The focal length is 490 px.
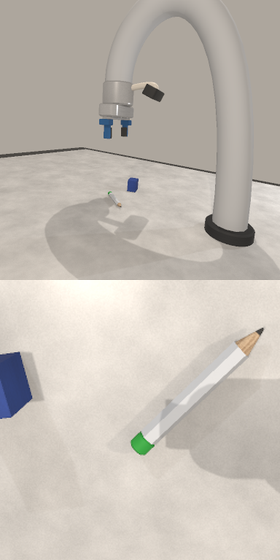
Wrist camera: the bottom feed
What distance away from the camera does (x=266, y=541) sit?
0.285 meters

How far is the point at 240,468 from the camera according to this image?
27.2 centimetres

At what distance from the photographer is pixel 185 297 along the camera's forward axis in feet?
0.808

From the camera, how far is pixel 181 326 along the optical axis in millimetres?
251

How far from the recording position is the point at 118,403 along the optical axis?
0.268m

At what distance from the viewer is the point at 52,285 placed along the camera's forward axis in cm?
25.2
